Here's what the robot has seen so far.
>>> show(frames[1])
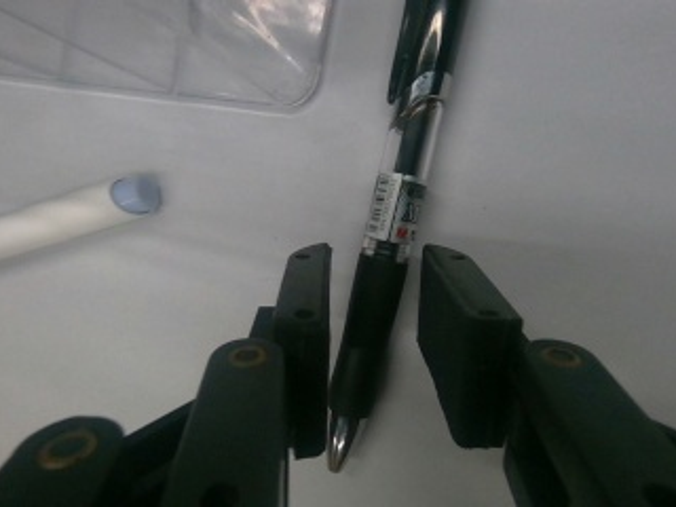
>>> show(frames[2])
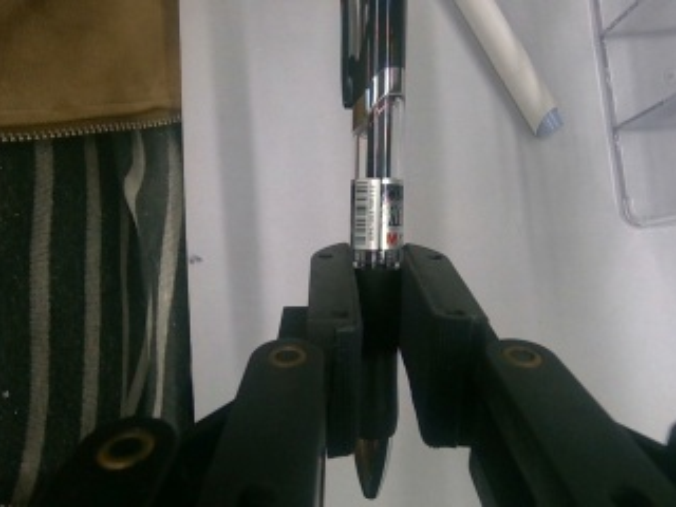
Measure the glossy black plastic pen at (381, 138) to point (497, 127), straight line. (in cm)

13.4

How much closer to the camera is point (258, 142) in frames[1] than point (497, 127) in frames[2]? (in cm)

7.3

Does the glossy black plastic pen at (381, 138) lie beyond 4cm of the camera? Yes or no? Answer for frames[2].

Yes

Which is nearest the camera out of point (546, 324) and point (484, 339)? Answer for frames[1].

point (484, 339)

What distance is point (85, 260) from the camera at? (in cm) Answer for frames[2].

20.5

